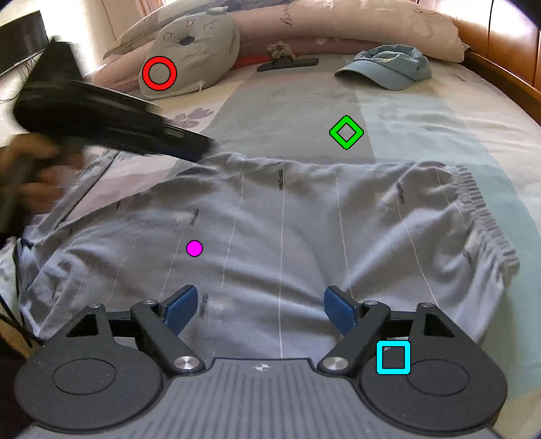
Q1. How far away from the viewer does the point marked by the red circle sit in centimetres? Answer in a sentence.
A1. I'd estimate 55.0 cm.

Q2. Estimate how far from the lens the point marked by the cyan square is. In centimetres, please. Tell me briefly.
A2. Roughly 5.6 cm from the viewpoint.

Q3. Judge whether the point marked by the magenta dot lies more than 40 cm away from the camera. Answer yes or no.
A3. No

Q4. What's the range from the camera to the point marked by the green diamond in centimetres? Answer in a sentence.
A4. The depth is 27.9 cm.

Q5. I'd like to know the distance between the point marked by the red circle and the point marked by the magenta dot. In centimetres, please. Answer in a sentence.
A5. It's about 61.9 cm.

